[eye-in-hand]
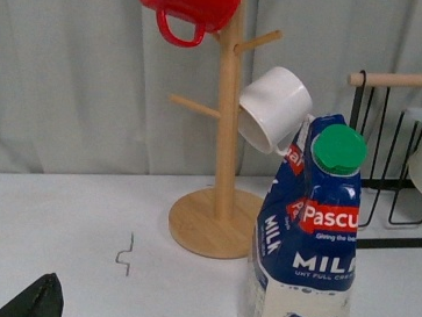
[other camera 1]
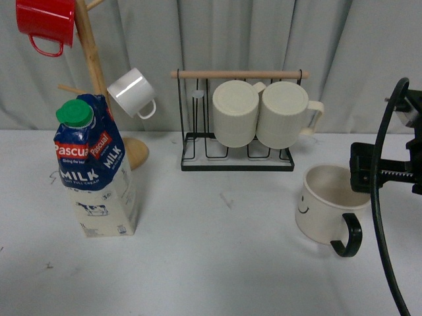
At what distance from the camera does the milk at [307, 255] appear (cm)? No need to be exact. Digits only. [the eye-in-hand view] 29
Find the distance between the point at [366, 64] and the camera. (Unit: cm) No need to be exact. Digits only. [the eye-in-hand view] 55
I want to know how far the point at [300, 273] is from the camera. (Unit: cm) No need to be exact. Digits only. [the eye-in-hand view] 30
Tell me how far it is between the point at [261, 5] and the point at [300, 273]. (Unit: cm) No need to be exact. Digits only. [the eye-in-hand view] 31
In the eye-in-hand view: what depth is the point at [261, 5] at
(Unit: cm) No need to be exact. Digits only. 49
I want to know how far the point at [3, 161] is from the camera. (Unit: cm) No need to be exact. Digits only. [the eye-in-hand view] 61
